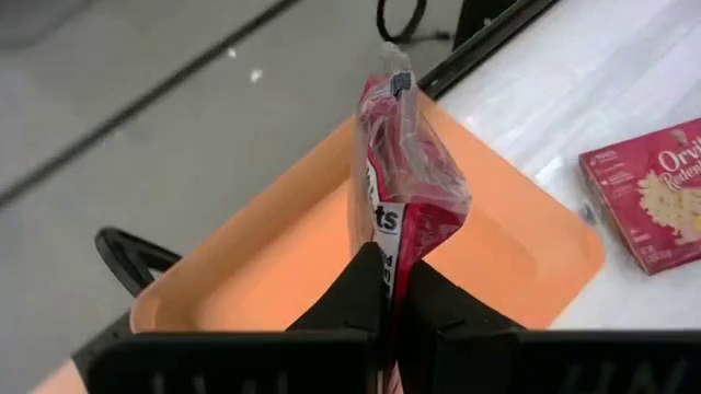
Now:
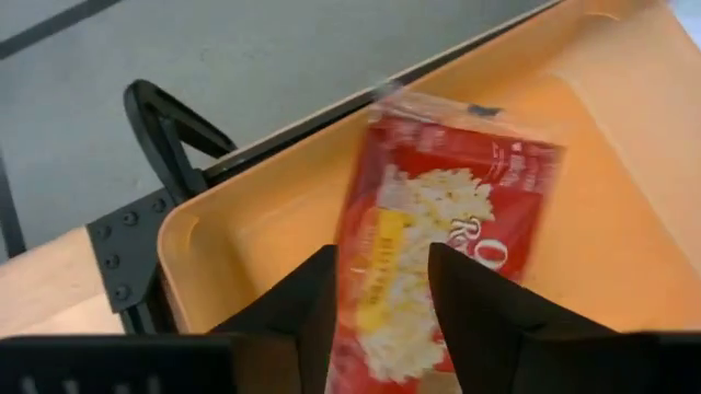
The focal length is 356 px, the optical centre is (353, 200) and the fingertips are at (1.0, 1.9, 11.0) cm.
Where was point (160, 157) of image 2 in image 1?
[131, 278]
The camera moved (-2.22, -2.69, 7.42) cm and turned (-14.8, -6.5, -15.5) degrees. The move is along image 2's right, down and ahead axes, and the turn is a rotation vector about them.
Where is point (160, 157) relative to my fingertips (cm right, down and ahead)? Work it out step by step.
In image 1: (131, 278)
Lens distortion: small, but there's too little parallax to triangulate reliably
Estimated depth ≈ 20.1 cm
Right of the camera = (x - centre x) × depth / focal length = (160 - 353) × 20.1 / 356 = -10.9 cm
Down from the camera = (y - centre y) × depth / focal length = (157 - 200) × 20.1 / 356 = -2.4 cm
From the fingertips = (right, down, depth) - fingertips = (-10.9, -2.4, 20.1) - (1.0, 1.9, 11.0) = (-11.9, -4.3, 9.1) cm
Between the fingers? no
